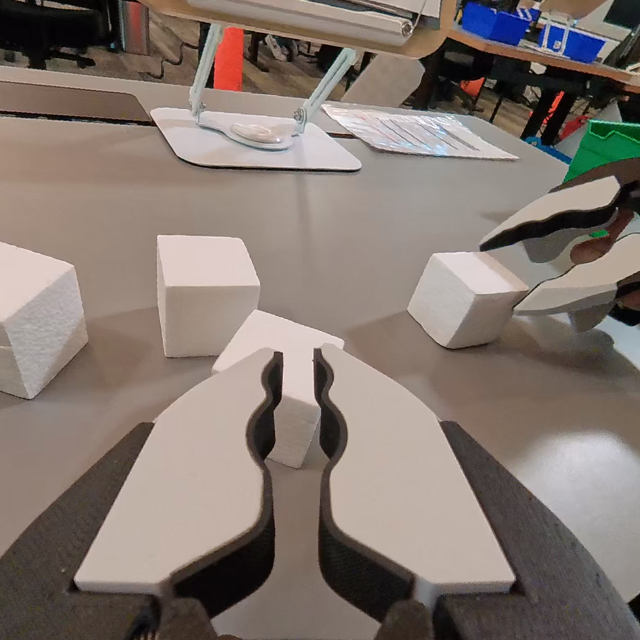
Measured from the camera, the spot at pixel column 94, row 5 is one thousand eight hundred twenty-nine millimetres away.
From the look of it, the spot at pixel column 475, row 570 is sixty-one millimetres from the camera.
Relative to the camera, the spot at pixel column 448, row 398 sits at a depth of two hundred seventy-one millimetres.
